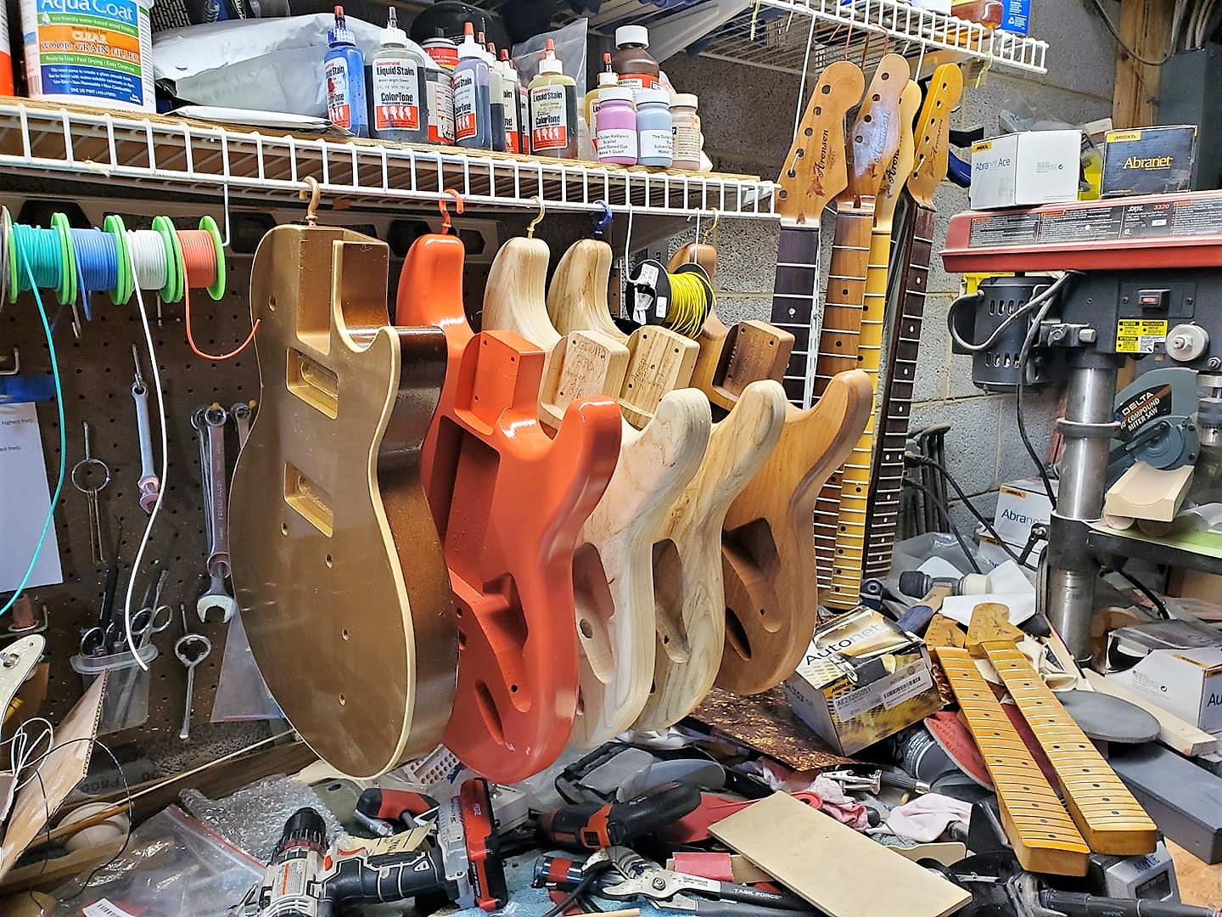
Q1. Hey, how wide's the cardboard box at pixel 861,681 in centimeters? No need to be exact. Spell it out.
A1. fifteen centimetres

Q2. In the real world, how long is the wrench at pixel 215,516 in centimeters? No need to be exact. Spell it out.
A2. twenty centimetres

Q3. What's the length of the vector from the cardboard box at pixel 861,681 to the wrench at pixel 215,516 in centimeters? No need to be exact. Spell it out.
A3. sixty-seven centimetres

